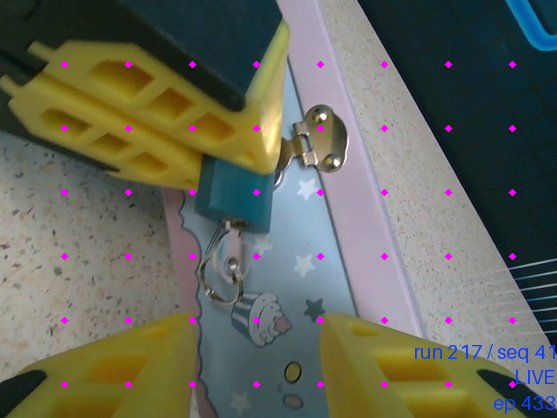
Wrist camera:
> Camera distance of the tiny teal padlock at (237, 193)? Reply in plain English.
The camera is 10.2 centimeters from the tiny teal padlock at (237, 193).
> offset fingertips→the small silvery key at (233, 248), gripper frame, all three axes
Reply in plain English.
Travel 0.8 centimeters left, 0.2 centimeters up and 3.2 centimeters forward.
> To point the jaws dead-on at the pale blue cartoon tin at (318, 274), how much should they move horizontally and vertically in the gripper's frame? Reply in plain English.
You'd go 1.8 centimeters right and 0.1 centimeters up.
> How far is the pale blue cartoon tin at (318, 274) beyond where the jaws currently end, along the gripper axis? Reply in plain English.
Roughly 2.1 centimeters ahead of the tips.
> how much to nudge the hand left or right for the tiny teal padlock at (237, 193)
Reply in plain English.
0.6 centimeters left, approximately.
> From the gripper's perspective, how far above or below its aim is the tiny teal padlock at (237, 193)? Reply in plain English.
Offset is 2.7 centimeters up.
